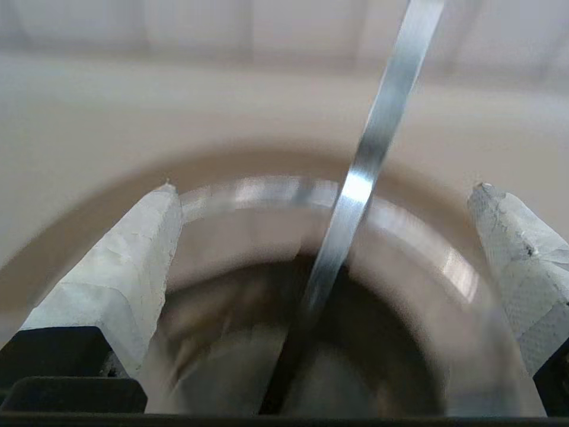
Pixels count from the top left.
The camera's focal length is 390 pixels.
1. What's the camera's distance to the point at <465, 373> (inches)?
The camera is 7.3 inches from the point at <465, 373>.
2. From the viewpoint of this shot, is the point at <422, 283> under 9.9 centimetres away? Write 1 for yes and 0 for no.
0
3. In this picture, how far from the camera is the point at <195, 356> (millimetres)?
That's 177 millimetres.
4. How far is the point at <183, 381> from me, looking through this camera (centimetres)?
Depth: 17.1 centimetres.
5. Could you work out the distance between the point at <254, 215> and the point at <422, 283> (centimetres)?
Just about 10.4 centimetres.
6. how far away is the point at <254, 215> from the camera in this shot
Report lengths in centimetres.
Looks like 22.7 centimetres.
